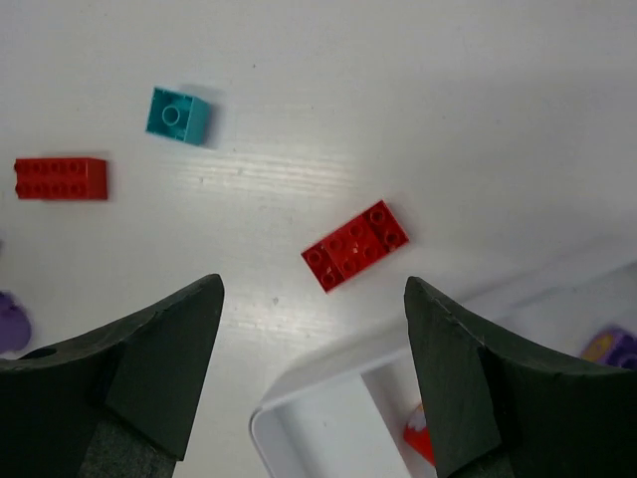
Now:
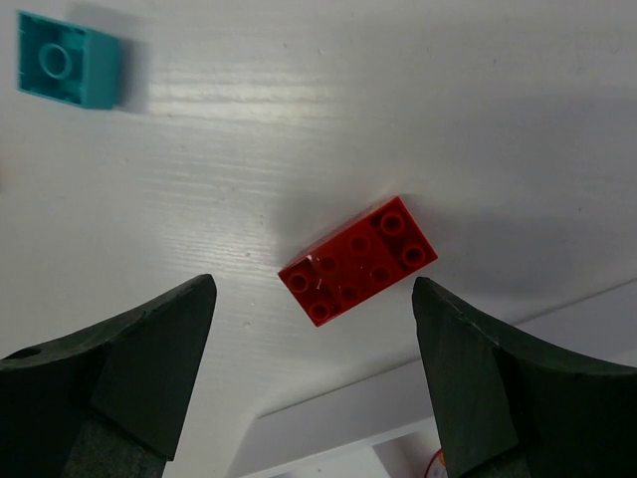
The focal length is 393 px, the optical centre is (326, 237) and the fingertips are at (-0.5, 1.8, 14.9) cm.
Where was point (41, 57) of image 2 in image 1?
[163, 113]
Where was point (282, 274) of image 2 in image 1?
[303, 253]
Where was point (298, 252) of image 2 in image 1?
[315, 240]
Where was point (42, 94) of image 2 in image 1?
[159, 134]
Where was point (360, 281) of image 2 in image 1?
[356, 257]
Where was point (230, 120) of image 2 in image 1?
[274, 154]
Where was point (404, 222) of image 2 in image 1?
[385, 215]
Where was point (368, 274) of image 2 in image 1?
[361, 252]
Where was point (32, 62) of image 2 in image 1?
[157, 115]
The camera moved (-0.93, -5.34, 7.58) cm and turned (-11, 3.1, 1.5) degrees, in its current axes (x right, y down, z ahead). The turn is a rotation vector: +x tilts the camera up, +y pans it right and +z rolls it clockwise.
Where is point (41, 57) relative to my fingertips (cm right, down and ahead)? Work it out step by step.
In image 1: (163, 113)
Lens distortion: small
With the camera's turn undone = (163, 113) rotated by (11, -3.1, -1.5) degrees = (117, 24)
Disparity in x = 117 - 41 = 76 px
Pixels from centre = 117 - 326 = -209 px
Depth = (focal length × move right - pixels from centre × move ahead) / disparity = (393 × (-0.93) - (-209) × 7.58) / 76 = (-365.49 - (-1584.22)) / 76 = 1218.73 / 76 = 16.0 cm
Right of the camera ≈ -11.8 cm
Down from the camera ≈ -7.5 cm
Offset = (right, down, depth) - fingertips = (-11.8, -7.5, 16.0) - (-0.5, 1.8, 14.9) = (-11.3, -9.3, 1.1) cm
Is that point where the fingertips would close? no
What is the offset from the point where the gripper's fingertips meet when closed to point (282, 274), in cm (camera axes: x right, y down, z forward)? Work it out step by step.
In image 1: (303, 253)
Lens distortion: small
With the camera's turn undone = (303, 253) rotated by (11, -3.1, -1.5) degrees = (281, 178)
Disparity in y = 178 - 274 = -96 px
Pixels from centre = 178 - 237 = -59 px
Depth = (focal length × move down - pixels from centre × move ahead) / disparity = (393 × (-5.34) - (-59) × 7.58) / (-96) = (-2098.62 - (-447.22)) / (-96) = -1651.4 / (-96) = 17.2 cm
Right of the camera = (x - centre x) × depth / focal length = (282 - 326) × 17.2 / 393 = -1.9 cm
Down from the camera = (y - centre y) × depth / focal length = (274 - 237) × 17.2 / 393 = 1.6 cm
Offset = (right, down, depth) - fingertips = (-1.9, 1.6, 17.2) - (-0.5, 1.8, 14.9) = (-1.4, -0.2, 2.3) cm
Is that point where the fingertips would close? no
